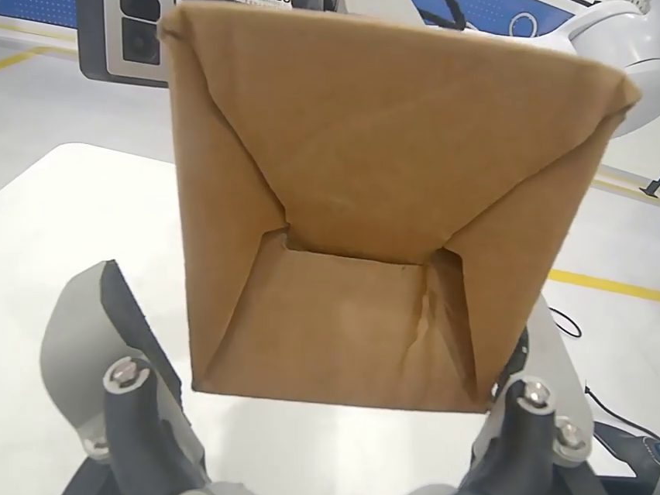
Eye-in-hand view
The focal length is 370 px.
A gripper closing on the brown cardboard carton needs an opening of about 8.5 centimetres.
